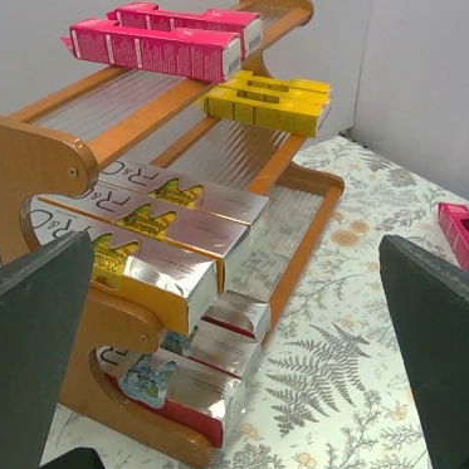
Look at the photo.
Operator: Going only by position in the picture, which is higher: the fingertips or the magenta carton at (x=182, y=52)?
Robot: the magenta carton at (x=182, y=52)
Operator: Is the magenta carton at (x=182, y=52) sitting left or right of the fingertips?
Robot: left
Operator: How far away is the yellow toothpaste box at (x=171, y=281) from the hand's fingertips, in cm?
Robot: 22 cm
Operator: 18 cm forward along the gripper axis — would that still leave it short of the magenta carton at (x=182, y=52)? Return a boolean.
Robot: true
